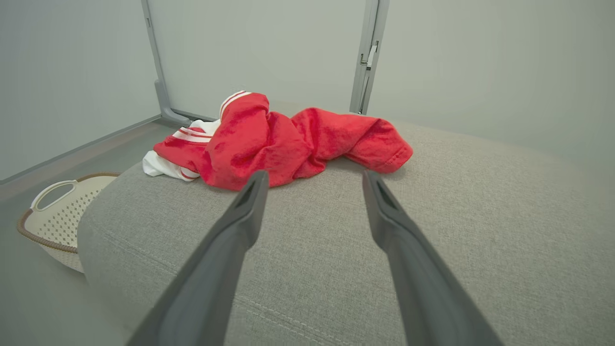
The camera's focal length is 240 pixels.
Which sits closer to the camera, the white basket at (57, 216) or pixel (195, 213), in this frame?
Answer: Pixel (195, 213)
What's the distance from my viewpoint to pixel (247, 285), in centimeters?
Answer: 22.6 centimeters
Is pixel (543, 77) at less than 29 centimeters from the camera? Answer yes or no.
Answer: No
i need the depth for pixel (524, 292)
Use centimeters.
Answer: 20.6 centimeters
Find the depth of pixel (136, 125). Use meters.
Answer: 0.935 meters
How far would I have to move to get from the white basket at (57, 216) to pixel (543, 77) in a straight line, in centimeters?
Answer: 126.5 centimeters
